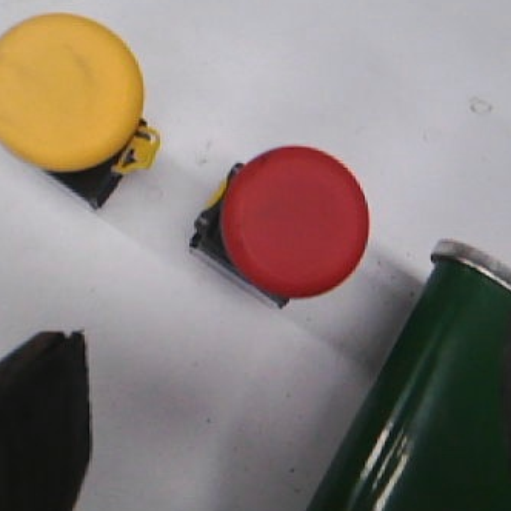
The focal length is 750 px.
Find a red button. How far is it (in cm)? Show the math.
Pixel: (294, 219)
Opposite edges: (226, 178), (355, 269)
Span in the image = √((355 - 226)² + (269 - 178)²) = 158 px
Physical span ≈ 4.1 cm
Depth = focal length × physical span / span in the image = 750 × 4.1 / 158 = 19.5 cm
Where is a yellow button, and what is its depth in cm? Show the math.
Pixel: (60, 91)
Opposite edges: (18, 158), (128, 48)
Span in the image = √((128 - 18)² + (158 - 48)²) = 156 px
Physical span ≈ 3.8 cm
Depth = focal length × physical span / span in the image = 750 × 3.8 / 156 = 18.3 cm
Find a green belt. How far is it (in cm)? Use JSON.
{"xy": [448, 485], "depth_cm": 19.6}
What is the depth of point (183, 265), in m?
0.26
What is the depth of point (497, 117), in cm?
29.3
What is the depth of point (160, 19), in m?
0.27
